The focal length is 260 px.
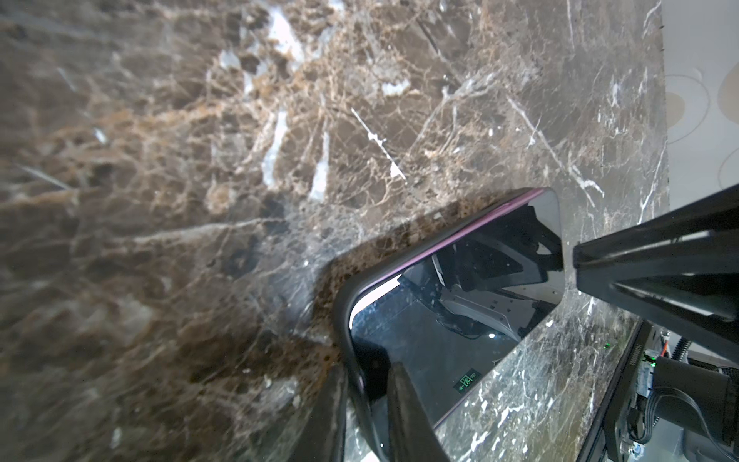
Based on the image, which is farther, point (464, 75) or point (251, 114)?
point (464, 75)

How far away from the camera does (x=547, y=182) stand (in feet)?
0.60

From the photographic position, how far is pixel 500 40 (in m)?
0.15

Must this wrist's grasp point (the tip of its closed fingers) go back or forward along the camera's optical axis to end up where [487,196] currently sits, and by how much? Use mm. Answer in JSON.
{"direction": "forward", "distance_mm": 51}

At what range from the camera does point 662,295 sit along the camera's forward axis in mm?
139

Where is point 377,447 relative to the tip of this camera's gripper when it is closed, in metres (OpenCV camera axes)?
(0.005, 0.025, 0.003)

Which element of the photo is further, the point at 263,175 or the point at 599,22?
the point at 599,22

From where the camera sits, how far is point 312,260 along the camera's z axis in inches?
3.59

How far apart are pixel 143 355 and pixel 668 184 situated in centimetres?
60.8

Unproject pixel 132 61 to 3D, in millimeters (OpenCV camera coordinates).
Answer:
(-58, -40, 64)

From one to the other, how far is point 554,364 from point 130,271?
0.26 meters

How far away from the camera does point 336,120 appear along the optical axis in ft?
0.31

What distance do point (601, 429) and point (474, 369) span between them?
0.27 m

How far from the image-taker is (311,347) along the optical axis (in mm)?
92

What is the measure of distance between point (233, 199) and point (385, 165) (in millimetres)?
58

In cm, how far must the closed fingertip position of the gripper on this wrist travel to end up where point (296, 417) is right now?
2.6

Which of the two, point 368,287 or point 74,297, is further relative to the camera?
point 368,287

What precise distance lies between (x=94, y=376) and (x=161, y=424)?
0.02m

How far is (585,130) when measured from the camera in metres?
0.21

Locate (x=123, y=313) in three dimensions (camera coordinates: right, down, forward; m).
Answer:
(-0.061, 0.019, 0.065)

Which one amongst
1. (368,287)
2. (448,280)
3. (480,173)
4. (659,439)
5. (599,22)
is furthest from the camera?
(659,439)

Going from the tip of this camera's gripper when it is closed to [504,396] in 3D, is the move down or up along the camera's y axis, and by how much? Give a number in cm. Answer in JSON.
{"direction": "down", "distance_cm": 4.6}

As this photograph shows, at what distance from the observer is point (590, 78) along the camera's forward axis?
8.54 inches

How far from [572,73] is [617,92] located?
106 mm

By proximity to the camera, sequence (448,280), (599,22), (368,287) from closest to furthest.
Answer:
(368,287), (448,280), (599,22)

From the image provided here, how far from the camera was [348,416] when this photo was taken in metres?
0.10

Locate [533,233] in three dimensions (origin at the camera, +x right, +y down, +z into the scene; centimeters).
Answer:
(9.4, 0.1, 14.5)
